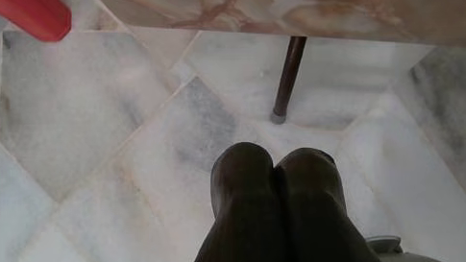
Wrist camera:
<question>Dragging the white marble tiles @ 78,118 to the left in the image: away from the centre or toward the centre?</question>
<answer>away from the centre</answer>
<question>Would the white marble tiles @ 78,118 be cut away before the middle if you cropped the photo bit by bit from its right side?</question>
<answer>no</answer>
